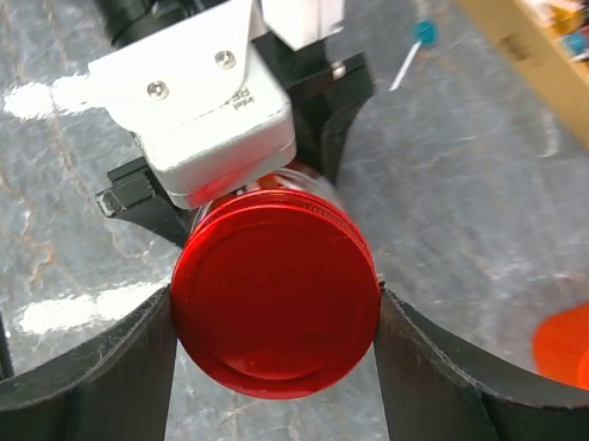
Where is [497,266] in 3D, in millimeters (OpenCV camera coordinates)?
(136, 31, 312)

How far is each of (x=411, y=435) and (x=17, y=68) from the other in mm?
306

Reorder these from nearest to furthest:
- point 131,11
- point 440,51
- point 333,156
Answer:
point 131,11 < point 333,156 < point 440,51

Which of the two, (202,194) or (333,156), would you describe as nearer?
(202,194)

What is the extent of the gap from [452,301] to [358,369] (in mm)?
78

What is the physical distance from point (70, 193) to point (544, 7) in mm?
319

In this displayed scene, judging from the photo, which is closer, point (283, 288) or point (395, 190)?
point (283, 288)

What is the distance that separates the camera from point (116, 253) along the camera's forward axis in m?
0.30

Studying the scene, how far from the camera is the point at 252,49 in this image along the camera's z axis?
0.418 ft

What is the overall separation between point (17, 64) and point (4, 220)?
0.322 ft

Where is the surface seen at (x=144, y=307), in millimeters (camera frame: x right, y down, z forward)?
(-42, 24, 128)

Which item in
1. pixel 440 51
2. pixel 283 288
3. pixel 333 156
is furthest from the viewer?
pixel 440 51

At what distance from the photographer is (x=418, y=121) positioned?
0.30m

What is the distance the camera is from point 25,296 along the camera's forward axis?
0.972ft

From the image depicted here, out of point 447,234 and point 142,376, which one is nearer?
point 142,376

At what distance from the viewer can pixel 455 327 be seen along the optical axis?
314 millimetres

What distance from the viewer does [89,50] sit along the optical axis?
0.29 metres

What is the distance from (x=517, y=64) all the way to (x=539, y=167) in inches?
2.65

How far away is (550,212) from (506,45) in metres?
0.11

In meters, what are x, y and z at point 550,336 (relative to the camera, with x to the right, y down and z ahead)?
(0.167, 0.076, 0.303)

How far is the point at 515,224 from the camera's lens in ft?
1.02

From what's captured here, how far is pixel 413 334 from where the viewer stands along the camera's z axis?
0.347 ft

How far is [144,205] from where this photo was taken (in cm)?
18.7
